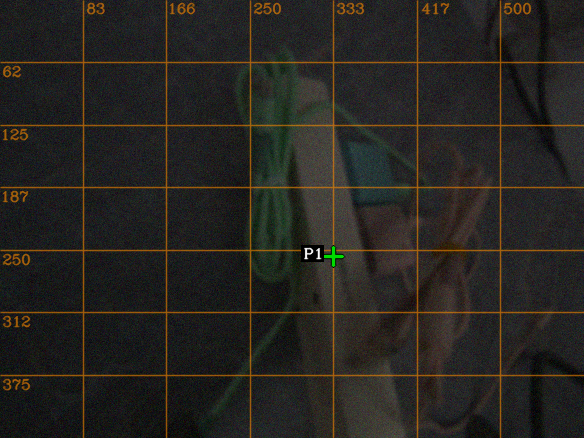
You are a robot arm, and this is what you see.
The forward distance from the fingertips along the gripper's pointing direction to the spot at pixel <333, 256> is 2.6 inches.
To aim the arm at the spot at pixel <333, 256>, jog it 0.0 inches to the right and 1.0 inches up.
